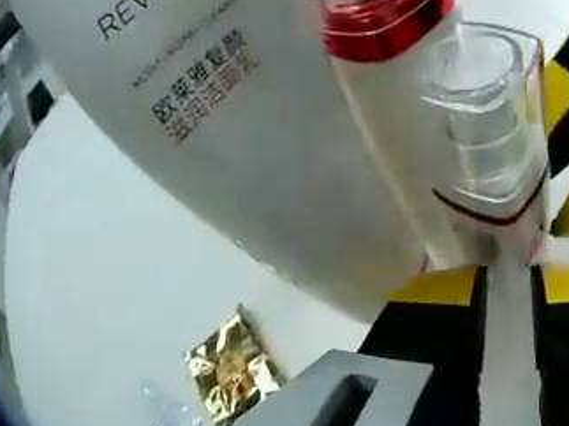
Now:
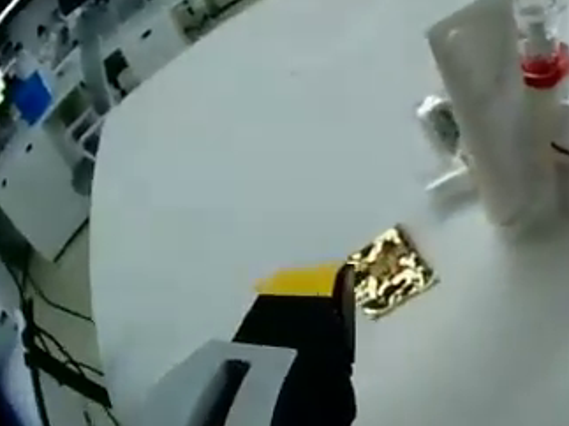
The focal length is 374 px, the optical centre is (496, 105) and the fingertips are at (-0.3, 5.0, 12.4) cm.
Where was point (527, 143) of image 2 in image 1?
[385, 175]
